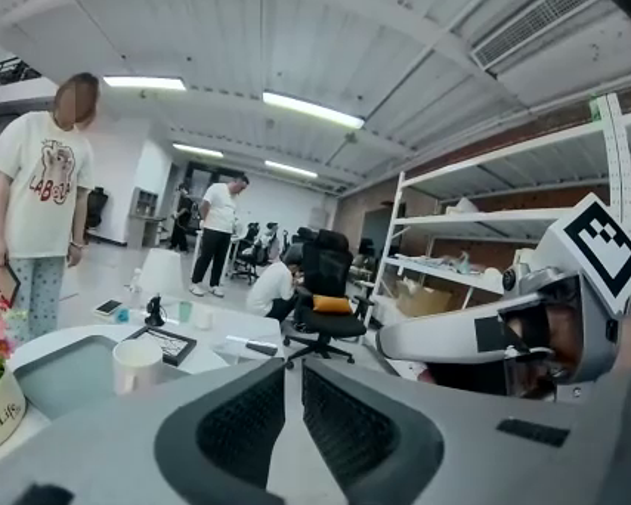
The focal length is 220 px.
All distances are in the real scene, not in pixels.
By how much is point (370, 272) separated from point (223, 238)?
221.1cm

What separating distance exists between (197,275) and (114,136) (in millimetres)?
3680

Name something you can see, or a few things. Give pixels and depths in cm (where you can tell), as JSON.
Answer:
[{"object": "cup", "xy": [135, 363], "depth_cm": 25.8}, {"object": "person", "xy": [39, 200]}, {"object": "tray", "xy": [65, 375]}]

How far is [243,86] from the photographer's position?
8.359 feet

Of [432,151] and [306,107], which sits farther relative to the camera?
[432,151]

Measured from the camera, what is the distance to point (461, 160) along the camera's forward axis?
2.338 metres

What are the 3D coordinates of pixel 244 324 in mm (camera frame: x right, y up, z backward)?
(-415, -427, -1243)

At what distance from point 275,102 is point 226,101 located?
3.945 feet

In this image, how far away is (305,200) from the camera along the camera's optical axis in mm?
5506

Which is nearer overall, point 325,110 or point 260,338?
point 260,338

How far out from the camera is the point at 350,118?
236.0 centimetres

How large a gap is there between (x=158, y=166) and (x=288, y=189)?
3.227 m

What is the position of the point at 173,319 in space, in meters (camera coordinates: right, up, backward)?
(-0.730, -0.354, -1.000)

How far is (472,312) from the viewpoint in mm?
117

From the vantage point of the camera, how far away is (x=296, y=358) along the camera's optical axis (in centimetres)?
175.5

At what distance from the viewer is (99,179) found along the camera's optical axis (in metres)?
3.188

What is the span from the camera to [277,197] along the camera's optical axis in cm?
537.1

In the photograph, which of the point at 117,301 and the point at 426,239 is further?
the point at 426,239
